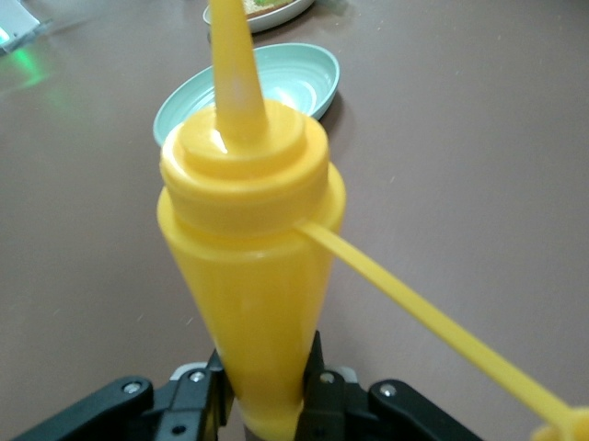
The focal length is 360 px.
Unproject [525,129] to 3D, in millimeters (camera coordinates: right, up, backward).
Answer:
(172, 70, -266)

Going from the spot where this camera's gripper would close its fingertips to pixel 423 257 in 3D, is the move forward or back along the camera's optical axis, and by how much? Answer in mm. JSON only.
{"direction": "forward", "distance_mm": 56}

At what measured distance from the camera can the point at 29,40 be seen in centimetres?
89.2

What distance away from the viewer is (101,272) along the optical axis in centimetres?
28.8

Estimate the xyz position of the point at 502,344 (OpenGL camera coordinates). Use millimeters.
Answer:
(104, -61, -177)

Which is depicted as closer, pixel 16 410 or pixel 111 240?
pixel 16 410

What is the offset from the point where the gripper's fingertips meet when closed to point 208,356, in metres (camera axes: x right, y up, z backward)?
(-0.043, -0.022, -0.052)

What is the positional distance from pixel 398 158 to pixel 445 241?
0.086 meters

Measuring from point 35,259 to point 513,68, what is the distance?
1.528ft

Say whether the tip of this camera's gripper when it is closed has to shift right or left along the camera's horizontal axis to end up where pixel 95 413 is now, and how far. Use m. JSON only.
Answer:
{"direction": "left", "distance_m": 0.045}

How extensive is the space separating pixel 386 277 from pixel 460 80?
0.315 meters

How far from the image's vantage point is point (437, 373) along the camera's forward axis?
0.580 feet

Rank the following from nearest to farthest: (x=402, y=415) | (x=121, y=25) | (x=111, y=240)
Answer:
(x=402, y=415) → (x=111, y=240) → (x=121, y=25)

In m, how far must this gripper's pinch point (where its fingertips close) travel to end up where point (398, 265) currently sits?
0.099

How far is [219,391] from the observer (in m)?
0.123

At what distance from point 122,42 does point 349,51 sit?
19.56 inches

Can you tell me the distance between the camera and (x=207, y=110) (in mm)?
78

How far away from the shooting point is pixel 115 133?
17.36 inches

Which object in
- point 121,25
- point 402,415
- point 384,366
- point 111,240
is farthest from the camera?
point 121,25

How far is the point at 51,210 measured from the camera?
36.7 cm

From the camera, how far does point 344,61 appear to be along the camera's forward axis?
0.406 m

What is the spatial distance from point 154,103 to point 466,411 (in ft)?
1.550

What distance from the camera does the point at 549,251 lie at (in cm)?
20.1

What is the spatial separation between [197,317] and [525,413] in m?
0.187

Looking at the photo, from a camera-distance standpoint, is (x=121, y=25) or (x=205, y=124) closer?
(x=205, y=124)

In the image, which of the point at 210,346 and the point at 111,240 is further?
the point at 111,240

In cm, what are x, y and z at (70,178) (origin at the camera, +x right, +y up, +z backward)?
(-25.6, 4.9, -40.0)
